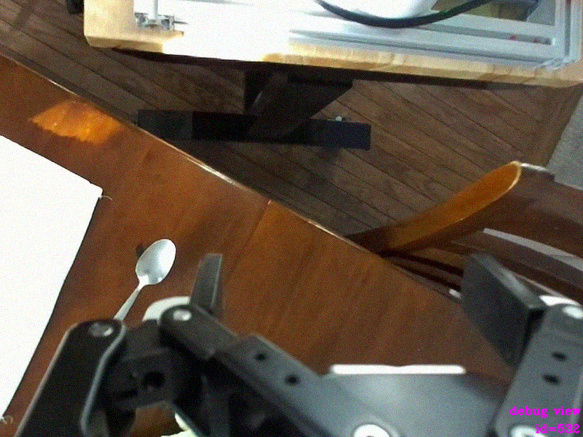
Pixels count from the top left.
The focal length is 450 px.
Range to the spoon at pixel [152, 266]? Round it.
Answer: 47 cm
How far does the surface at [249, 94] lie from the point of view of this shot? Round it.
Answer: 127 cm
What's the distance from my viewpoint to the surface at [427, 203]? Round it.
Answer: 152 cm
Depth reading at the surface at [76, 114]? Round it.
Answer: 46 cm
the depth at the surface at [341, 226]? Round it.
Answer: 145 cm
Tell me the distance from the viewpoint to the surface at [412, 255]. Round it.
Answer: 57 cm
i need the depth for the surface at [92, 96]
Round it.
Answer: 127 cm
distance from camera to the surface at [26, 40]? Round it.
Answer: 122 cm
